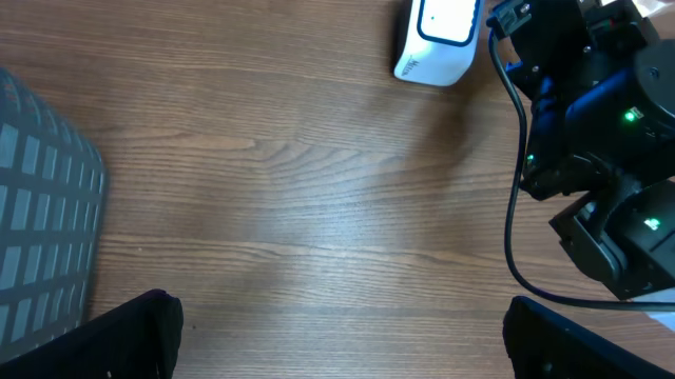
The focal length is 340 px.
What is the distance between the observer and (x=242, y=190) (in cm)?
40.7

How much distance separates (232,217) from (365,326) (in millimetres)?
205

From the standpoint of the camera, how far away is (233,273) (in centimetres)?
39.3

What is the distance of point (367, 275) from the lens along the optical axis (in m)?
0.419

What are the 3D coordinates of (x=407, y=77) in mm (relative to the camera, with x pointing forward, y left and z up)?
(453, -91, 151)

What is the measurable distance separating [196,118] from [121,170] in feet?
0.333

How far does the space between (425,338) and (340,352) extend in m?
0.108

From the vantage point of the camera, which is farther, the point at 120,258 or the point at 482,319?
the point at 482,319

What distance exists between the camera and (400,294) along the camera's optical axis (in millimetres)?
424

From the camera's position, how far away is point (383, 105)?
1.492 feet

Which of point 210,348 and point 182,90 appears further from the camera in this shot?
point 182,90

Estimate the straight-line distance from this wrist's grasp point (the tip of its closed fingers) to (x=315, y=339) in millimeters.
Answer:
335

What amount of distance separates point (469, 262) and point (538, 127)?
21.7 centimetres

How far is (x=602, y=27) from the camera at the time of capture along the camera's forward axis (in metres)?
0.268

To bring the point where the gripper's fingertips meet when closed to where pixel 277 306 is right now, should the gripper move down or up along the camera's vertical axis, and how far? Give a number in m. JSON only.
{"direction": "down", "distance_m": 0.101}

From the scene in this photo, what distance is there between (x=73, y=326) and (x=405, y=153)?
0.407 meters

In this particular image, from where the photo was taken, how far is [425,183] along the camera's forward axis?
45.0 centimetres

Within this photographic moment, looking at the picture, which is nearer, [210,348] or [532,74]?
[532,74]

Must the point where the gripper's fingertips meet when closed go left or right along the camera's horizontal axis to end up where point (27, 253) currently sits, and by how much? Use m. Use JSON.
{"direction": "left", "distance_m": 0.213}

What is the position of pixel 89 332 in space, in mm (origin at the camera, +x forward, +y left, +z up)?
(67, 50, -28)

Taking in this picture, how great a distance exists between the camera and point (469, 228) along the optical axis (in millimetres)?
453

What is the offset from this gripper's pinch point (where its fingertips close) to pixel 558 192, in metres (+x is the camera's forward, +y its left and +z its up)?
(0.176, -0.176, 0.033)

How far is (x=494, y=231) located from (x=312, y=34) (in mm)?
357

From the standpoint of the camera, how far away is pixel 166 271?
14.97 inches

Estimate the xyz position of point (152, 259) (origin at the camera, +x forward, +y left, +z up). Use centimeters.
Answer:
(37.9, 20.8, -7.7)

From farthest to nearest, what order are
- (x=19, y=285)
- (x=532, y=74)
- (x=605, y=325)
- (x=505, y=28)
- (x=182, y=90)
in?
1. (x=605, y=325)
2. (x=182, y=90)
3. (x=532, y=74)
4. (x=505, y=28)
5. (x=19, y=285)

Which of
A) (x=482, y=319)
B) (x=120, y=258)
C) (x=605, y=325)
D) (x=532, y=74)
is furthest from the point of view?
(x=605, y=325)
